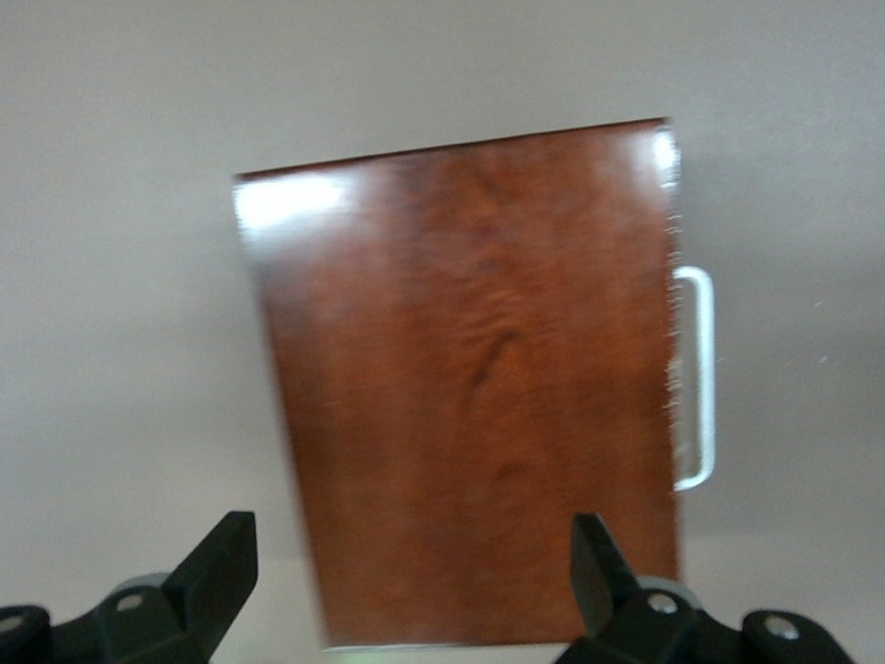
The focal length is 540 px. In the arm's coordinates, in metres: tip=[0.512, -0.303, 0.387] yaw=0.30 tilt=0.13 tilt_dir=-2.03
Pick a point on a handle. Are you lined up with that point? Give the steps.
Handle: at (689, 275)
Where the gripper would land: (456, 383)
Gap right in the picture ~ 0.212 m
Gap up in the picture ~ 0.050 m
Picture right, in the arm's axes = (cos(yaw), sin(yaw)) = (cos(0.30), sin(0.30)) = (0.955, 0.296)
Picture up, in the arm's axes = (-sin(yaw), cos(yaw)) = (-0.296, 0.955)
Move = gap right * picture right + gap up * picture up = 0.212 * (0.955, 0.296) + 0.050 * (-0.296, 0.955) = (0.188, 0.111) m
New position = tip + move = (0.512, -0.303) + (0.188, 0.111) = (0.700, -0.192) m
Length of the move = sqrt(0.188**2 + 0.111**2) = 0.218 m
Lined up (within 0.02 m)? 0.218 >= 0.02, so no
